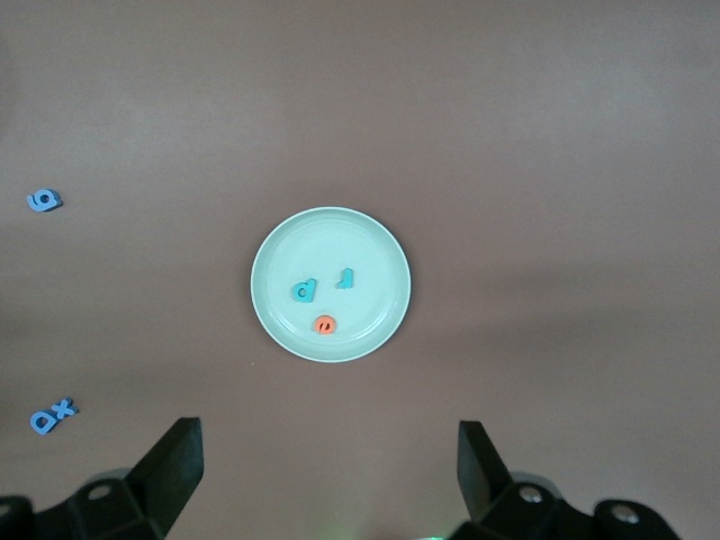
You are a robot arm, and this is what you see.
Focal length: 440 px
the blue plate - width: 19.8 cm.
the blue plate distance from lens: 56.0 cm.
